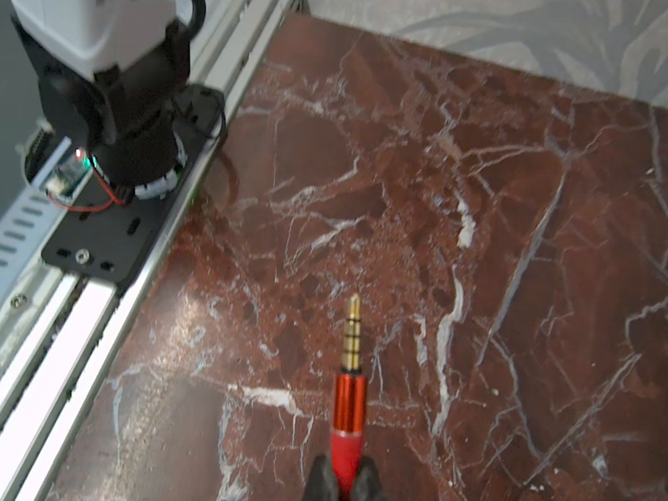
Depth estimate for pixel (255, 359), please. Roughly is fine. -> 0.30m
Depth estimate for pixel (110, 82), please. Roughly is fine. -> 0.22m
Depth estimate for pixel (555, 74), please. Roughly is fine. -> 0.53m
Depth estimate for pixel (431, 182), please. Roughly is fine. -> 0.39m
Depth estimate for pixel (123, 205), please. Roughly is fine. -> 0.34m
Depth estimate for pixel (577, 127), please. Roughly is fine. -> 0.43m
What distance separates pixel (127, 50) from the camera? Roughly is fine. -> 0.22m
How far off is pixel (431, 182) from pixel (555, 74)? Roughly is fine. -> 0.28m
